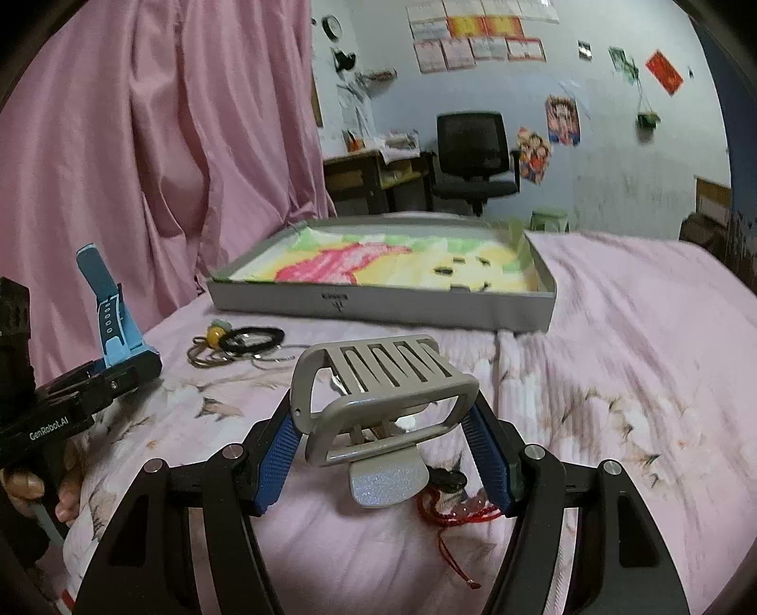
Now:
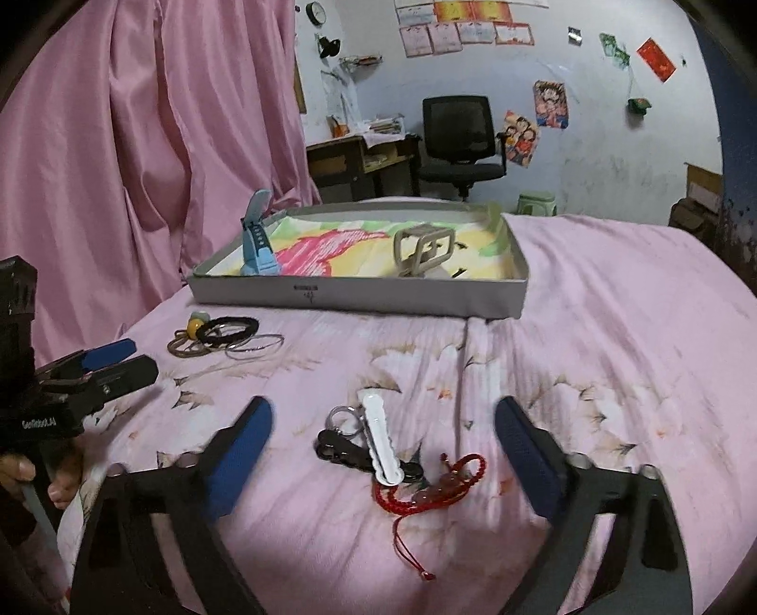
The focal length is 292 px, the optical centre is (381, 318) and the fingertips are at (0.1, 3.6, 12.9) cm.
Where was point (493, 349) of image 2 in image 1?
[526, 363]
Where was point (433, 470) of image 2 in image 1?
[473, 481]
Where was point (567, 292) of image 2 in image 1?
[589, 308]
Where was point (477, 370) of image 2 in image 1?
[513, 385]
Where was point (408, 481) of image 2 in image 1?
[450, 492]
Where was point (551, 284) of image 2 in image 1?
[574, 300]
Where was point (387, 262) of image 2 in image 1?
[412, 276]
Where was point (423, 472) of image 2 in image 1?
[466, 482]
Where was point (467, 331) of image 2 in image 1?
[499, 345]
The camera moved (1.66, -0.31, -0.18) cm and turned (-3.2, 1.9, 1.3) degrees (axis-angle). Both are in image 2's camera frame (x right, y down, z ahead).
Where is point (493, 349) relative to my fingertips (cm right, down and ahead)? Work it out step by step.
In image 1: (526, 363)
Lens distortion: too large to triangulate
Estimated depth: about 17.9 cm
Right of the camera: about 7.3 cm
Down from the camera: about 2.0 cm
From the fingertips = (right, down, depth) - fingertips = (7.3, 2.0, 17.9) - (0.1, 3.6, 12.9) = (7.2, -1.6, 5.0) cm
Between the fingers? no
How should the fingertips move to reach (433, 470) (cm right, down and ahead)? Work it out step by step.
In image 1: (473, 481)
Lens distortion: too large to triangulate
Estimated depth: about 12.4 cm
Right of the camera: about 2.5 cm
Down from the camera: about 7.2 cm
From the fingertips = (right, down, depth) - fingertips = (2.5, 7.2, 12.4) - (0.1, 3.6, 12.9) = (2.4, 3.6, -0.5) cm
Between the fingers? no
